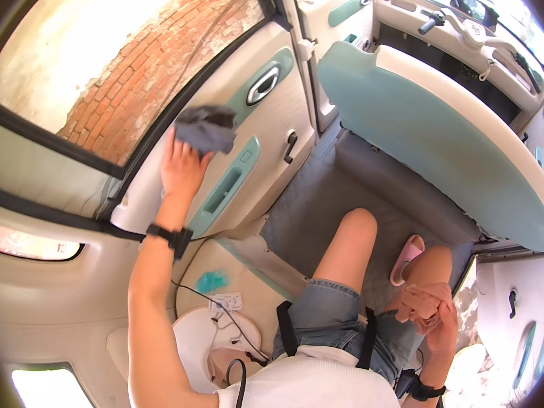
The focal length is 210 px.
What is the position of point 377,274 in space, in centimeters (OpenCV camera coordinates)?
(47.8, 32.1, 82.4)

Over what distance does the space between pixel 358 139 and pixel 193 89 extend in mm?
642

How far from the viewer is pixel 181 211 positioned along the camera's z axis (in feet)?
1.201

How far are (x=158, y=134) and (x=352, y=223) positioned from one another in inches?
18.91

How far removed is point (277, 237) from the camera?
3.307ft

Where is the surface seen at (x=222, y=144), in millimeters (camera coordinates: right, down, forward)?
(-98, -118, 396)

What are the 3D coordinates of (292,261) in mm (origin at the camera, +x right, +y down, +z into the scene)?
(95, 273, 974)

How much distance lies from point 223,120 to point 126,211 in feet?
0.910

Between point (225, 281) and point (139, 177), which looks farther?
point (225, 281)

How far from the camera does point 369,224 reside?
0.487m

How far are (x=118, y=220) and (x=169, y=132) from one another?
211mm

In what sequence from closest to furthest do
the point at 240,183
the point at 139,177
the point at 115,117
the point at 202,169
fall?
the point at 139,177 < the point at 202,169 < the point at 240,183 < the point at 115,117

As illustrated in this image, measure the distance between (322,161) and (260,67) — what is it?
68.0 cm

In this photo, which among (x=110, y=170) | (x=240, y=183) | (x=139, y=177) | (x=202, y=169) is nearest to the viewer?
(x=110, y=170)

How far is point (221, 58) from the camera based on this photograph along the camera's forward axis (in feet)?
1.152

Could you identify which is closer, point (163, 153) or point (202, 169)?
point (163, 153)

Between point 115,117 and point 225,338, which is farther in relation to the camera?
point 115,117

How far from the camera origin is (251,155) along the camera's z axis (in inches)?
21.72

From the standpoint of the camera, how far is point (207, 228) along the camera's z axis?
55.0 cm

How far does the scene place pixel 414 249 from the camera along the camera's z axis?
761 mm

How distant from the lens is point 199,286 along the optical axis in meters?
0.585

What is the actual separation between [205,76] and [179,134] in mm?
134

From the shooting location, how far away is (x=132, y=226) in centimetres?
38.2
